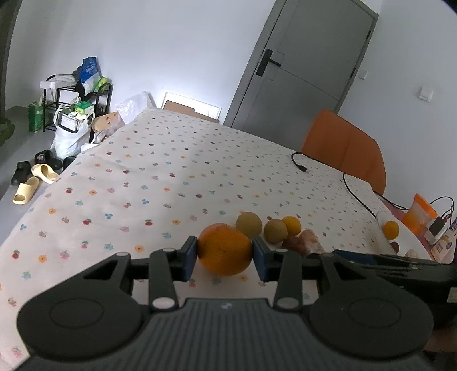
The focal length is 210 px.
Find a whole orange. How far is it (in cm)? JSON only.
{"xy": [224, 250], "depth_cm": 13.3}
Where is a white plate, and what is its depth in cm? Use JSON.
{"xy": [407, 240], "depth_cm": 32.8}
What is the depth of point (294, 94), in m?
1.518
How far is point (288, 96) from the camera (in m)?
1.529
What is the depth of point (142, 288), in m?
0.129
